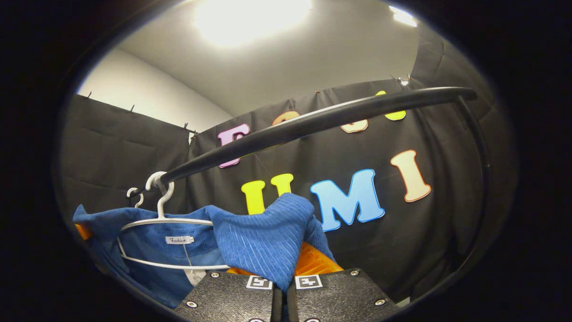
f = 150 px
Input: Is the surface at column 232, row 84 nearer the camera than the black rail near column 311, row 123, or is it the reverse?
Output: The black rail near column 311, row 123 is nearer.
Input: Is the surface at column 261, row 191 nearer the camera than the surface at column 267, row 97, or is it the reverse?
Output: The surface at column 261, row 191 is nearer.
Input: Is the surface at column 398, row 155 nearer the camera than the surface at column 252, row 119, or is it the reverse?
Output: The surface at column 398, row 155 is nearer.
Input: Quick one: depth of the surface at column 196, row 140?
Output: About 1.160 m.
